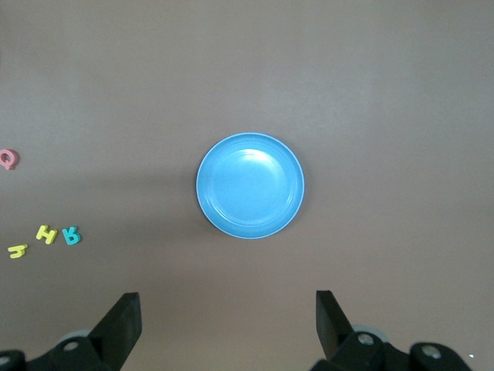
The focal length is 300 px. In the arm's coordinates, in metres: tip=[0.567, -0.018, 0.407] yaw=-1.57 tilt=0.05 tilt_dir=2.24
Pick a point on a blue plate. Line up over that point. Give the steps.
Blue plate: pixel (249, 185)
Where the gripper would land: (249, 186)
Offset right in the image ≈ 0.000 m
Offset up in the image ≈ 0.003 m
Image right, in the arm's axes = (cos(yaw), sin(yaw)) = (cos(-1.57), sin(-1.57)) = (0.001, -1.000)
Image up, in the arm's axes = (-sin(yaw), cos(yaw)) = (1.000, 0.001)
Move = offset right · image right + offset up · image up = 0.000 · (0.001, -1.000) + 0.003 · (1.000, 0.001) = (0.003, 0.000) m
Target = tip + move = (0.567, -0.018) + (0.003, 0.000) = (0.570, -0.018) m
Length of the move = √(0.003² + 0.000²) = 0.003 m
Already lined up (within 0.02 m)? 0.003 < 0.02, so yes
